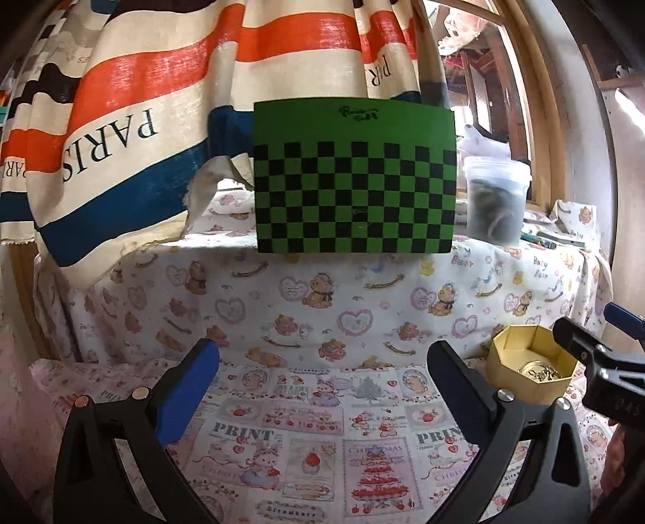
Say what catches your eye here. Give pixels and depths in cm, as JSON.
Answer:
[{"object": "green chequered box", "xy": [355, 181], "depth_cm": 18.2}]

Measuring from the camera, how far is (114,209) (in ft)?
0.598

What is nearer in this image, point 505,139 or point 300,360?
point 300,360

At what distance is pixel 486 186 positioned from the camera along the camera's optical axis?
224 millimetres

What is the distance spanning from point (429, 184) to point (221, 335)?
255 mm

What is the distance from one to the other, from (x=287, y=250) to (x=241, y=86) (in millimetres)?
224

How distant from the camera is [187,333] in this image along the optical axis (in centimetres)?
25.5

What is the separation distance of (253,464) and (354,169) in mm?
238

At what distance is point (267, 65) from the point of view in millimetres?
228

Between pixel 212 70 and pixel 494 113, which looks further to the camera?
pixel 494 113

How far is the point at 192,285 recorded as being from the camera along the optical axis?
0.778 feet

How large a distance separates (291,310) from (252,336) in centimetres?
5.5

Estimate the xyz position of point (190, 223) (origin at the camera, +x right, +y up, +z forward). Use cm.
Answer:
(-13.2, 4.6, 22.3)

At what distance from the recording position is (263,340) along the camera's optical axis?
0.252m

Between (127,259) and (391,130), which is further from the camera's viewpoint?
(127,259)

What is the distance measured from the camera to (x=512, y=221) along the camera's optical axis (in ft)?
0.731

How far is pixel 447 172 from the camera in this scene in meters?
0.176

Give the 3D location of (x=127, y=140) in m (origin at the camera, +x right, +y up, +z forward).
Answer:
(-0.193, 0.129, 0.164)
